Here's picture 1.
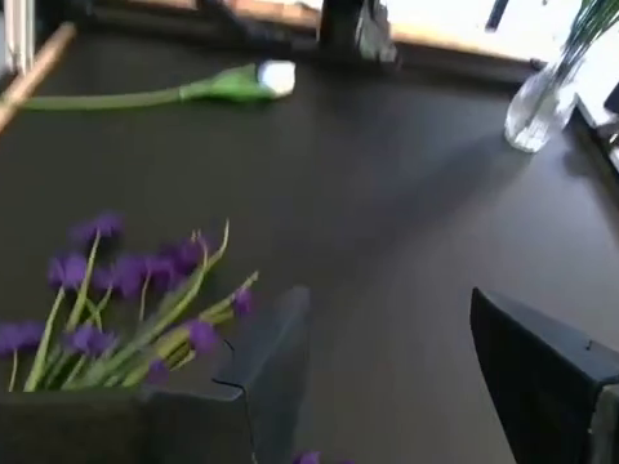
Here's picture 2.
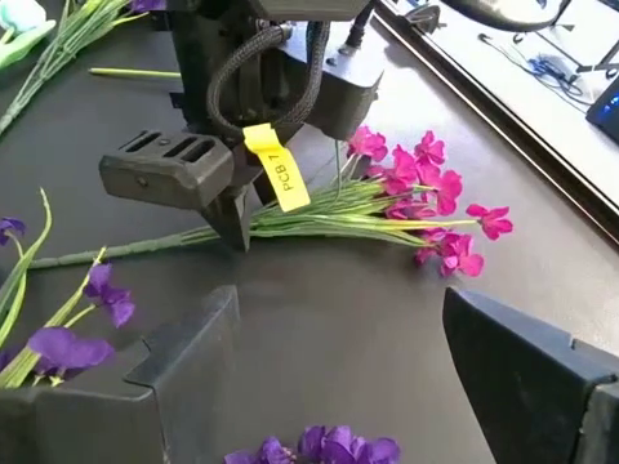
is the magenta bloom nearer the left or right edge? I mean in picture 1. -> Left.
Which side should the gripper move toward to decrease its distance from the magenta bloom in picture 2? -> Right.
